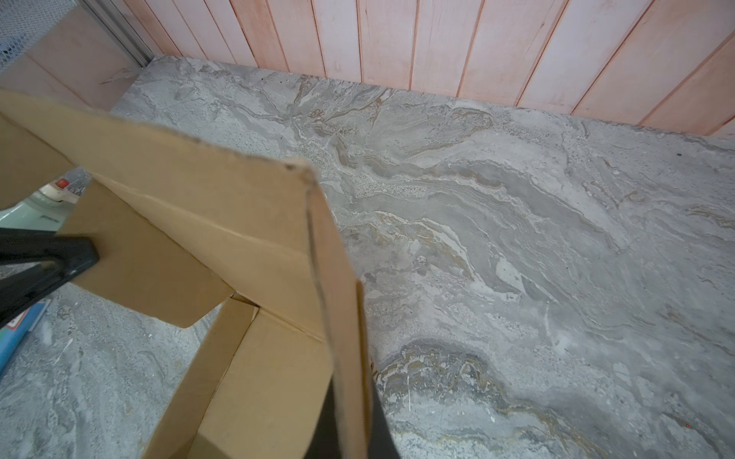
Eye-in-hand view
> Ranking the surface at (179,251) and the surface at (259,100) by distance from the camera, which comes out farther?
the surface at (259,100)
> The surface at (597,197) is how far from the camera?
28.2 cm
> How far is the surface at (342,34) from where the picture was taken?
35.9 cm
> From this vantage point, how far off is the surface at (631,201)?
27.5 cm
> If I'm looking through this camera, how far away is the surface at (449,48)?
32.3 cm
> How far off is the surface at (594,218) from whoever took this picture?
27.4 cm
